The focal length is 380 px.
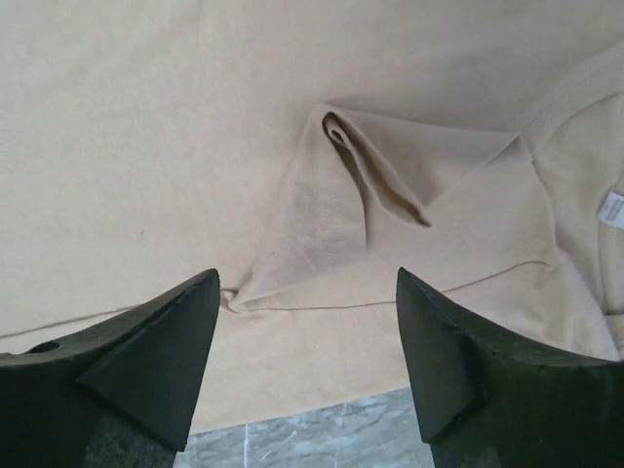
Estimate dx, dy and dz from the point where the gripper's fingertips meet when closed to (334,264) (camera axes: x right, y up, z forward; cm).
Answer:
(1.5, -0.2, 9.6)

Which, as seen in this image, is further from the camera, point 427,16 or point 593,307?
point 593,307

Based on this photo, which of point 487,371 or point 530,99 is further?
point 530,99

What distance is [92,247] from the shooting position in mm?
236

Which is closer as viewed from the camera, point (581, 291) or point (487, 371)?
point (487, 371)

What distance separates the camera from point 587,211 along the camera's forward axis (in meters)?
0.236

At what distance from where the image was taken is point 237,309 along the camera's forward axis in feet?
0.843

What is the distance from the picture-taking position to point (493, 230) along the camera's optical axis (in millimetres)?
239

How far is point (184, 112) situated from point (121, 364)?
0.532 ft

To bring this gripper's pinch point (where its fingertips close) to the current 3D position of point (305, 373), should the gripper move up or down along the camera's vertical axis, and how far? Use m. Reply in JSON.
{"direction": "down", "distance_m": 0.085}

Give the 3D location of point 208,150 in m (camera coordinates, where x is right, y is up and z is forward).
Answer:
(-0.063, 0.046, 0.215)

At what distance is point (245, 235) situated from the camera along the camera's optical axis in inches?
9.30

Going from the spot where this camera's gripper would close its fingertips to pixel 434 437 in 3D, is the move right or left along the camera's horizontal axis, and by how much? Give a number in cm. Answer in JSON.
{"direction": "right", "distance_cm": 3.5}

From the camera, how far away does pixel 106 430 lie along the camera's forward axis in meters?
0.073

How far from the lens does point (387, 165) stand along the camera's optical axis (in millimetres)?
219

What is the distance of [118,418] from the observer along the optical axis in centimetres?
7.6

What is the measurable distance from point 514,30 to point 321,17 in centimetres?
10.0

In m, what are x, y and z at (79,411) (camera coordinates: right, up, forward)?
(-0.041, -0.030, 0.064)

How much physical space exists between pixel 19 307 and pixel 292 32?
24.6cm

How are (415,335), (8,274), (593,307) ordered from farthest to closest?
(593,307) > (8,274) > (415,335)

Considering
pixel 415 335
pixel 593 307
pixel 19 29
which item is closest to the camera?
pixel 415 335

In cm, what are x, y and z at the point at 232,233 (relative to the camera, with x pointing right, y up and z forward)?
(-5.3, -0.1, 23.5)

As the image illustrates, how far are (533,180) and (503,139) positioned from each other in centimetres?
3.3

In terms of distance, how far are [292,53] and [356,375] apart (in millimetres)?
219

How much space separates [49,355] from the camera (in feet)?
0.219

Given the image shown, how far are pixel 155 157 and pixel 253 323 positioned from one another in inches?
4.86

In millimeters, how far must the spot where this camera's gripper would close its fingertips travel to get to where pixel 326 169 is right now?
91
